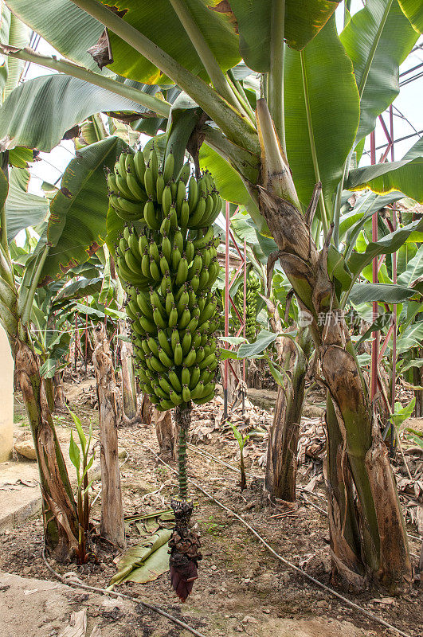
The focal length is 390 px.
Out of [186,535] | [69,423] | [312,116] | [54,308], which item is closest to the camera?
[186,535]

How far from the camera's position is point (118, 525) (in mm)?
2535

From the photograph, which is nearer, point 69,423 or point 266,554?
point 266,554

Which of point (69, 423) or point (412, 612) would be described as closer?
point (412, 612)

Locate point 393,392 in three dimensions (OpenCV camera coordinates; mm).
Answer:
(1471, 603, 3129)

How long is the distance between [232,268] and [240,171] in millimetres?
6253

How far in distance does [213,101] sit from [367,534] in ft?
7.20

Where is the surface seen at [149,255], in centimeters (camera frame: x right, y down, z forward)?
(-26, -26, 163)

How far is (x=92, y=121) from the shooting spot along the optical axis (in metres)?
3.87

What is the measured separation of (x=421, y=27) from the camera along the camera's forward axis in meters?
1.89

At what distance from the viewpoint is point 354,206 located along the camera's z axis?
291 cm

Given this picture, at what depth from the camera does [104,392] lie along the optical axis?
8.47 feet

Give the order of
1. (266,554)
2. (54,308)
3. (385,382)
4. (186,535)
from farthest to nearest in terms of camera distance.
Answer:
1. (54,308)
2. (385,382)
3. (266,554)
4. (186,535)

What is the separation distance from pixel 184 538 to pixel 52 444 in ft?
4.00

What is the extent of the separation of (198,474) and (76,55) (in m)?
3.62

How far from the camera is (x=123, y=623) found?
1.80 m

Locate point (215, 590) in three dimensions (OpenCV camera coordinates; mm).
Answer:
(23, 1542, 2189)

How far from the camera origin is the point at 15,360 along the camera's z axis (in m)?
2.42

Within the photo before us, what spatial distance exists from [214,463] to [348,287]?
3.04 meters

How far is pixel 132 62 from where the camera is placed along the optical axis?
2012 millimetres

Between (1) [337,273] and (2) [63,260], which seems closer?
(1) [337,273]

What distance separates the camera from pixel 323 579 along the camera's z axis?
7.22ft

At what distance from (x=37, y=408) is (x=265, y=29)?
7.66ft
